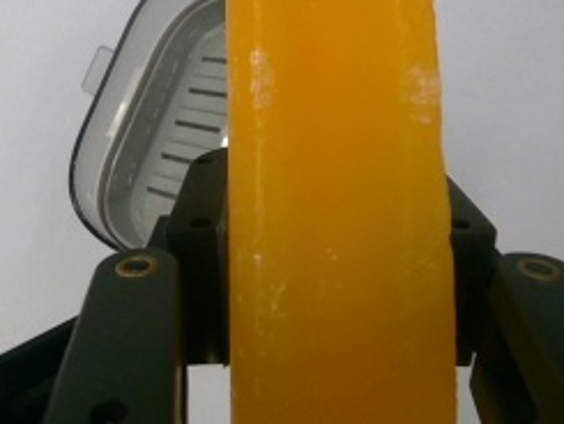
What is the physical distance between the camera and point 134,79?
0.216m

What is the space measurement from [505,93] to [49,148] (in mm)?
230

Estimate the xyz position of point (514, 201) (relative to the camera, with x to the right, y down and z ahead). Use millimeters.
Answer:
(103, -5, 221)

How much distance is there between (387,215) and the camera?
0.246 feet

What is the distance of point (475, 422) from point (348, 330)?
0.540 feet

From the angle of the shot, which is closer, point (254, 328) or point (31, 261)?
point (254, 328)

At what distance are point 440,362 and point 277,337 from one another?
2.5 centimetres

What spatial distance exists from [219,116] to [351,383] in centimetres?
15.8

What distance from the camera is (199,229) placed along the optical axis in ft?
0.273

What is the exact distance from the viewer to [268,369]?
7.3 cm

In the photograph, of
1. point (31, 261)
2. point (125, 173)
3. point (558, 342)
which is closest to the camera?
point (558, 342)

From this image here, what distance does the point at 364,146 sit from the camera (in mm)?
76

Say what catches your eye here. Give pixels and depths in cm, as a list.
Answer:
- tray (146, 123): 22.0 cm
- orange bar (337, 203): 7.5 cm

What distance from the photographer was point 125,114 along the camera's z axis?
21.4 centimetres

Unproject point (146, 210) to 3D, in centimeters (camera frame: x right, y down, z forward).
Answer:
(-5.8, -0.1, 21.2)

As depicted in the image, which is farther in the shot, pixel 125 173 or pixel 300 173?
pixel 125 173

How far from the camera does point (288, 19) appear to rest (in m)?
0.077

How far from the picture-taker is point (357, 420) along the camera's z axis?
7.3cm
